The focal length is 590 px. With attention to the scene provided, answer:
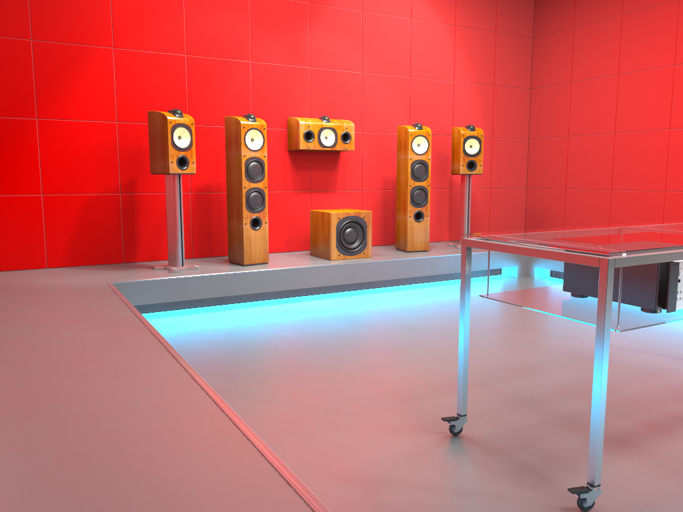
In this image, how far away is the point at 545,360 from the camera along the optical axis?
2.84 meters

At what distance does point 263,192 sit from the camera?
4.16 meters

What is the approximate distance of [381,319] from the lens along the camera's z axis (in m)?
3.64

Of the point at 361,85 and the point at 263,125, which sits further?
the point at 361,85

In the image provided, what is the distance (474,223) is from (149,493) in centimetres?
503

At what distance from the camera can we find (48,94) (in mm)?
3916

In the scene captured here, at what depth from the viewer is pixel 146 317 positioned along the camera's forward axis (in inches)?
146

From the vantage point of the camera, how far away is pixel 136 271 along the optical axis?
391cm

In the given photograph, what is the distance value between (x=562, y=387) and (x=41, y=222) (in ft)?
11.1

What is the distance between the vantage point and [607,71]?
5226 millimetres

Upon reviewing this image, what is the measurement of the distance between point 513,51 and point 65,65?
4076 mm

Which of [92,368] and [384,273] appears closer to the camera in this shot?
[92,368]

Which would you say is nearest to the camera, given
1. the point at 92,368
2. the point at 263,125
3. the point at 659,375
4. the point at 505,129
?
the point at 92,368

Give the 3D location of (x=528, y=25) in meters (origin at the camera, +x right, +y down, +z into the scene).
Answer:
(1.86, -2.30, 5.89)

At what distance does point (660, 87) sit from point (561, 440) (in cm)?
394

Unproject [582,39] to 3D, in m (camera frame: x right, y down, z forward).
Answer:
(2.21, -1.99, 5.43)

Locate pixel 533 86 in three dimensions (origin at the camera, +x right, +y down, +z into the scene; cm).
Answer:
(194, -171, 597)

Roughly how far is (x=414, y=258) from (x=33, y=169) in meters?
2.75

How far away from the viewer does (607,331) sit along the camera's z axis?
1493 mm

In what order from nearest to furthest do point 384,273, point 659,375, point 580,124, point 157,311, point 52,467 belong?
point 52,467 → point 659,375 → point 157,311 → point 384,273 → point 580,124

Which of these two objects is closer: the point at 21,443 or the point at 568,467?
the point at 21,443

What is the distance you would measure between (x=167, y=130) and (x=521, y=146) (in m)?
3.74

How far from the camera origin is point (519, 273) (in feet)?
16.8
